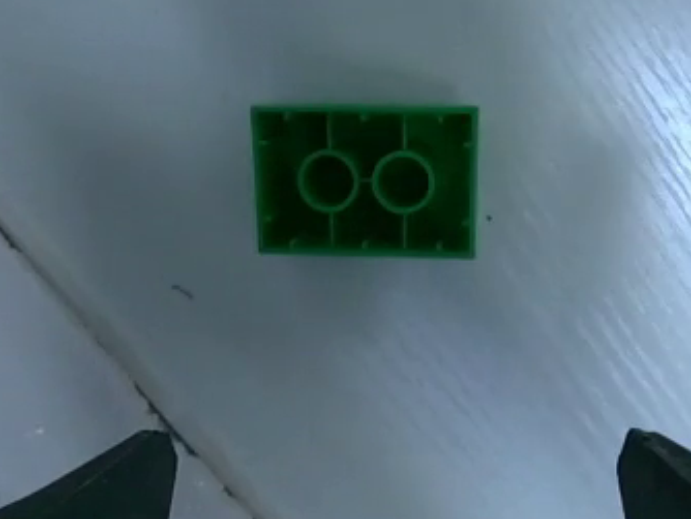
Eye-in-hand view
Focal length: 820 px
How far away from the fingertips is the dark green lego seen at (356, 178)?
0.059 m.
